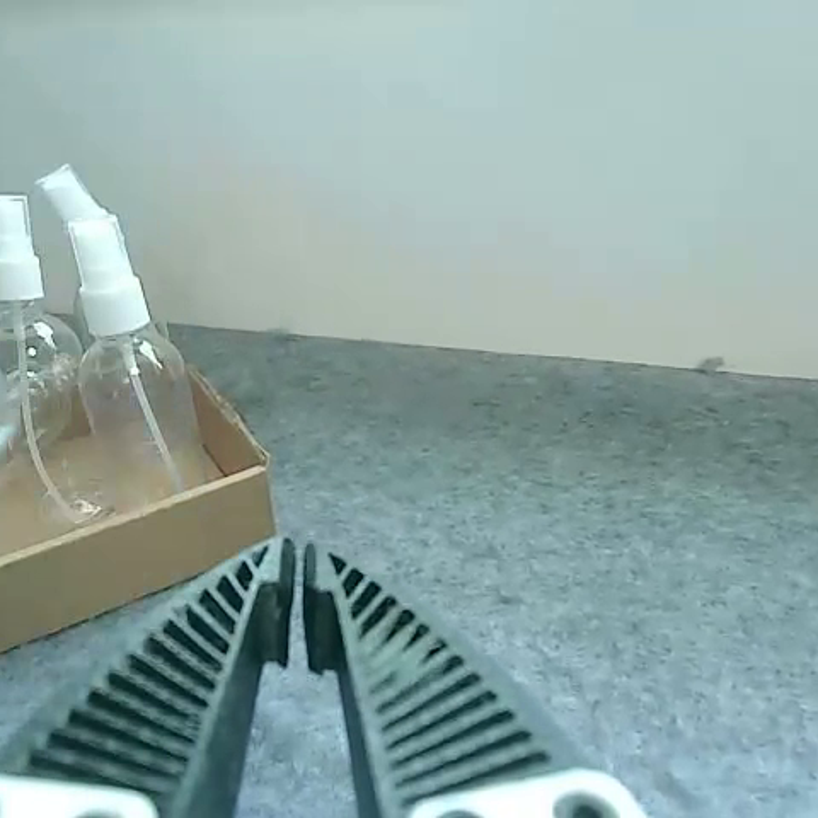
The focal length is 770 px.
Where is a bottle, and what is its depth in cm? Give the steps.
Position in the image: (135, 384)
Opposite edges: (79, 372), (170, 344)
Apparent size = sqrt((170 - 79)^2 + (372 - 344)^2) = 95 px
Real size: about 3.7 cm
Depth = focal length * real size / apparent size = 770 * 3.7 / 95 = 30.0 cm
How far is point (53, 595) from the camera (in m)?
0.29
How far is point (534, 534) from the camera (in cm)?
32.5
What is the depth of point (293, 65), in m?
0.43
